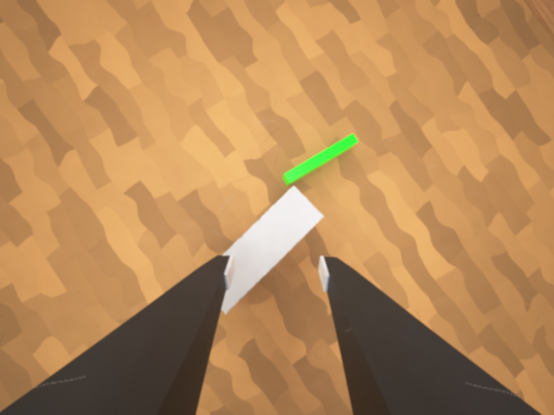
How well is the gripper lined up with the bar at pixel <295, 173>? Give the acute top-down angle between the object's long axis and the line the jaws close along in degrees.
32°
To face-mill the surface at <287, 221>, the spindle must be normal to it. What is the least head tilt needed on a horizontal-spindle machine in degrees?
90°
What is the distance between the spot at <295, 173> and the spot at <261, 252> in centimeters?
6.8 centimeters
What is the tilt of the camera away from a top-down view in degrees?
3°
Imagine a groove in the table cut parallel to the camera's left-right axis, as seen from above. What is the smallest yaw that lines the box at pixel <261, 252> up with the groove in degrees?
44°
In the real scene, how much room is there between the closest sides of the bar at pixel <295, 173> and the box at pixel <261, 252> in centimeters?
0.4 centimeters
